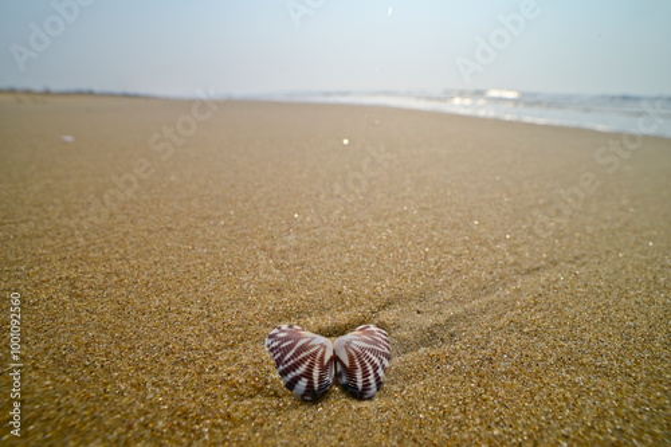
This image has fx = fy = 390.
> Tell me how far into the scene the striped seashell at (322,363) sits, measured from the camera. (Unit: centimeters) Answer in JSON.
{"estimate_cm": 14}
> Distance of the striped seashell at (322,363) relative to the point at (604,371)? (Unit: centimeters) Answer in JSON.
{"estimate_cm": 11}
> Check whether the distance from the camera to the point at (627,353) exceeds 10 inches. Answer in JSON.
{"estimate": false}
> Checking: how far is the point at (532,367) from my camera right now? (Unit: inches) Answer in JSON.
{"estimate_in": 6}
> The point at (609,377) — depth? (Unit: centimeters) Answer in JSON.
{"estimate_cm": 14}
